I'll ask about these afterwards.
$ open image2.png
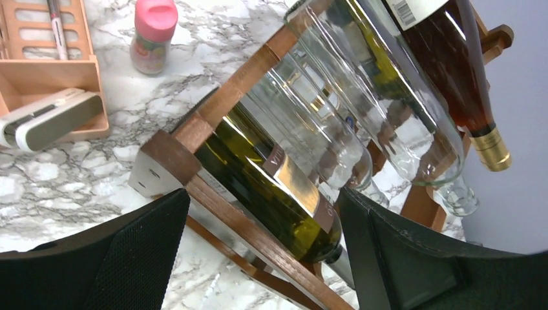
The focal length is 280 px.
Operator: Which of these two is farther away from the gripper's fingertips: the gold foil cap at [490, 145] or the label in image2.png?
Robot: gold foil cap
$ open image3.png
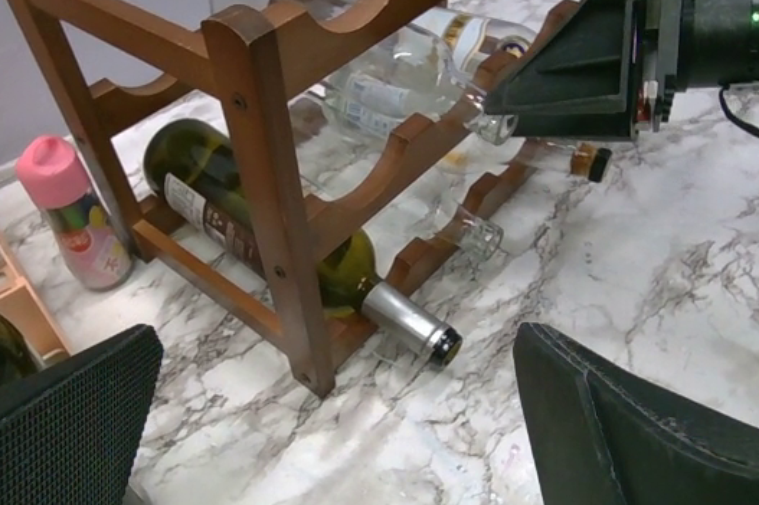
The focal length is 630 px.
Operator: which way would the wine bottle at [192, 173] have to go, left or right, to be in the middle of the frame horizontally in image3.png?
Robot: right
